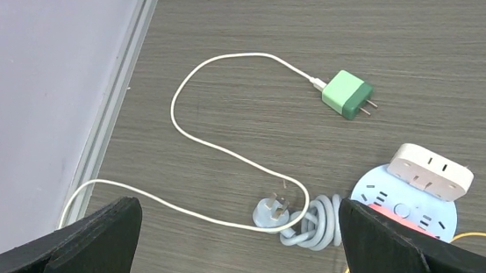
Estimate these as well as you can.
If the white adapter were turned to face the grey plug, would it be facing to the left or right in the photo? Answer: left
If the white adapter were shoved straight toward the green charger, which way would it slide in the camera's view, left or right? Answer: left
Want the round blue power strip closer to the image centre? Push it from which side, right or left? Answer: right
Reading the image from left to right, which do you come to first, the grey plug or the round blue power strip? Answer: the grey plug
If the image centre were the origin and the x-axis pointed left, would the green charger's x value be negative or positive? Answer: negative
